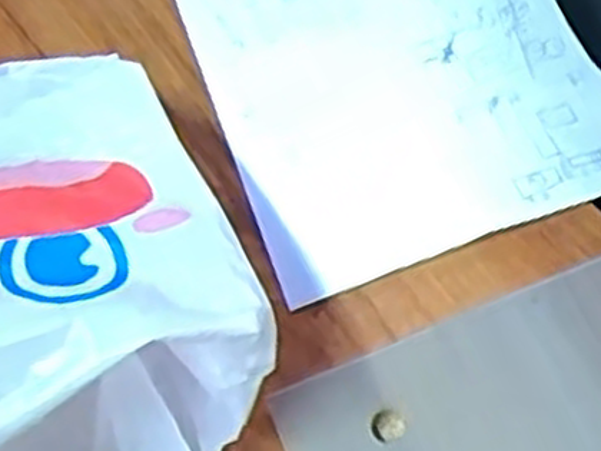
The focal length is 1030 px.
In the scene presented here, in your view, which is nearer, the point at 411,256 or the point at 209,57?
the point at 411,256

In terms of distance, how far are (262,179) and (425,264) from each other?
0.307 ft

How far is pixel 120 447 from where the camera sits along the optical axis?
17.72 inches

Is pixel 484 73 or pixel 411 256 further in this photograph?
pixel 484 73

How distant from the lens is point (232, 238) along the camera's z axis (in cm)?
40.9

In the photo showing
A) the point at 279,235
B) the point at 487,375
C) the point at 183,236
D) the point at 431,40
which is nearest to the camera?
the point at 183,236

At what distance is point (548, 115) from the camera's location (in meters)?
0.540

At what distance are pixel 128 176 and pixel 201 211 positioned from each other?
0.129 ft

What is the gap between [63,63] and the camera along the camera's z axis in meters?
0.500

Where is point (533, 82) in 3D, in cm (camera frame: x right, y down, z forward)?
(12.7, -7.8, 55.4)

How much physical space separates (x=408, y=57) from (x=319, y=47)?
1.93 inches

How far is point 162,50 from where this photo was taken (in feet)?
1.919

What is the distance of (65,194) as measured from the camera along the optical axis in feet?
1.380

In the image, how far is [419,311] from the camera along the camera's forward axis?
1.636 feet

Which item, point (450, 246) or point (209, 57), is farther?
point (209, 57)

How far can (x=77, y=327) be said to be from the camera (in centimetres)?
36.4

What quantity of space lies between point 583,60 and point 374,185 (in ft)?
0.485

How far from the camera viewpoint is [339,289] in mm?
498

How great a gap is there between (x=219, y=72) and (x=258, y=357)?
211mm

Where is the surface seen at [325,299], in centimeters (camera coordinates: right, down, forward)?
(1.2, 3.5, 49.7)

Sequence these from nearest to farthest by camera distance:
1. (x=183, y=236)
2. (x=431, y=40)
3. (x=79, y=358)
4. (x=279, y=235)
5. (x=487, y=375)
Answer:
(x=79, y=358) < (x=183, y=236) < (x=487, y=375) < (x=279, y=235) < (x=431, y=40)

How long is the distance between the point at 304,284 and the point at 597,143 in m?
0.171

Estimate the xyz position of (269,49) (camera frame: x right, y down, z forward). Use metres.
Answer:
(-0.017, -0.097, 0.564)
